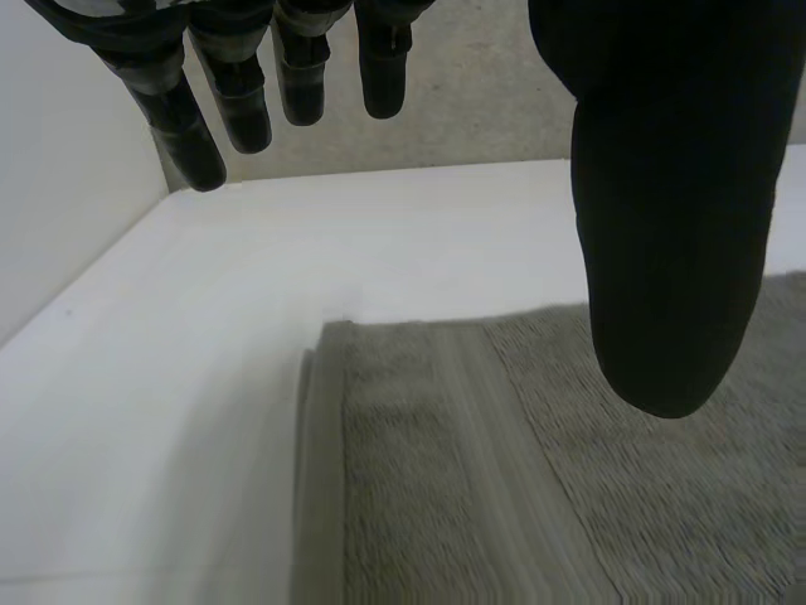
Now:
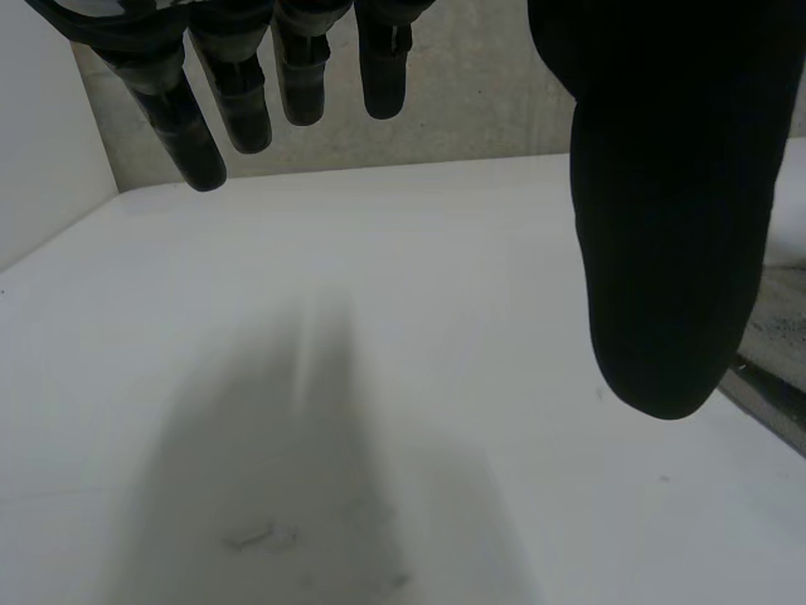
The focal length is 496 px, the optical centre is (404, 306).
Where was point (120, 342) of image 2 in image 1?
[189, 379]
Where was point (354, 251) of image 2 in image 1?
[414, 276]
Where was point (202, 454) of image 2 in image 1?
[284, 524]
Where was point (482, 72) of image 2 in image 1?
[542, 70]
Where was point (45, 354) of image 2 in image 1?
[119, 391]
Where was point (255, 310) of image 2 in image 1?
[320, 347]
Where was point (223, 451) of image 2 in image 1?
[305, 523]
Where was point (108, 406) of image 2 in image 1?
[186, 459]
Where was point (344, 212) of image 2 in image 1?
[399, 225]
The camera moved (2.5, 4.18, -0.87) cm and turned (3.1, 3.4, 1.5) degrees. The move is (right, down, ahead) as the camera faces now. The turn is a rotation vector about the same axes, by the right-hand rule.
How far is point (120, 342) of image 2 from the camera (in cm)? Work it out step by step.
Same point in image 1: (189, 379)
Lens distortion: small
With the camera's turn undone = (189, 379) rotated by (-3.1, -3.4, -1.5) degrees = (153, 415)
Shift in y = 415 - 342 = 73 px
Pixels from centre = 415 - 306 = 109 px
Depth = (focal length · move down - pixels from centre · move ahead) / shift = (496 · 4.18 - 109 · (-0.87)) / 73 = (2073.28 - (-94.83)) / 73 = 2168.11 / 73 = 29.7 cm
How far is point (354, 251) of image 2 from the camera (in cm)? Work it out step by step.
Same point in image 1: (414, 276)
Lens distortion: small
With the camera's turn undone = (414, 276) rotated by (-3.1, -3.4, -1.5) degrees = (384, 303)
Shift in y = 303 - 251 = 52 px
Pixels from centre = 303 - 306 = -3 px
Depth = (focal length · move down - pixels from centre · move ahead) / shift = (496 · 4.18 - (-3) · (-0.87)) / 52 = (2073.28 - 2.61) / 52 = 2070.67 / 52 = 39.8 cm
